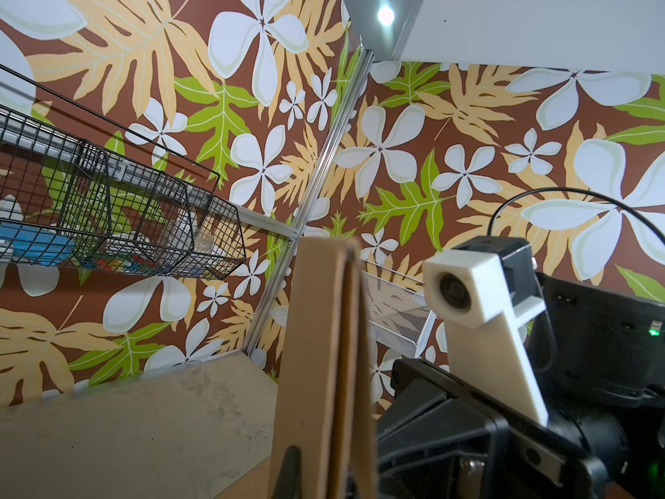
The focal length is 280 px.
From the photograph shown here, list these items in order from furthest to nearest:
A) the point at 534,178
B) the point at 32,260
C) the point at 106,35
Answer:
the point at 534,178, the point at 106,35, the point at 32,260

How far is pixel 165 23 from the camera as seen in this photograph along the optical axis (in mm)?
376

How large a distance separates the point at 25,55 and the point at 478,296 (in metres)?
0.487

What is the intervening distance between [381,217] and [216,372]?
1.821 ft

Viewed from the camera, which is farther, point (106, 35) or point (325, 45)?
point (325, 45)

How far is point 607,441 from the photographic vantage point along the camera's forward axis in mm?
181

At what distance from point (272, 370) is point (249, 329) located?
13.4 centimetres

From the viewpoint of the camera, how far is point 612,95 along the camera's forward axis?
1.943 ft

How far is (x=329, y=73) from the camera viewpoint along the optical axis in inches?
28.81

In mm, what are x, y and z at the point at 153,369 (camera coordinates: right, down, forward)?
(-399, 251, 587)

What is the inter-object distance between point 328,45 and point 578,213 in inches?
25.19

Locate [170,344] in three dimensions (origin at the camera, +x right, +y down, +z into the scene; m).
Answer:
(-0.376, 0.206, 0.613)

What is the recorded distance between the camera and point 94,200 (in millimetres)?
371

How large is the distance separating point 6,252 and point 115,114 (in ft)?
0.740

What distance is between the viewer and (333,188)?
0.838 m

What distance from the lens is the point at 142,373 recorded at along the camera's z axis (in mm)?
571

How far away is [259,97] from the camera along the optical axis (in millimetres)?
566

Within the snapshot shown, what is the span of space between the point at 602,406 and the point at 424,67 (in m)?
0.790

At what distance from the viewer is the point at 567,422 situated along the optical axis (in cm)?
17.3

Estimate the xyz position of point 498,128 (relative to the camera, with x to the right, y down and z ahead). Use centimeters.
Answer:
(36.8, -25.6, 66.6)

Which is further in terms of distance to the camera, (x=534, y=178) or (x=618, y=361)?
(x=534, y=178)

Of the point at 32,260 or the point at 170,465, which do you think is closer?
the point at 32,260

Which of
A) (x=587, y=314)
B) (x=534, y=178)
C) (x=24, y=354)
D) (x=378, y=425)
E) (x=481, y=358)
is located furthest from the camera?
(x=534, y=178)
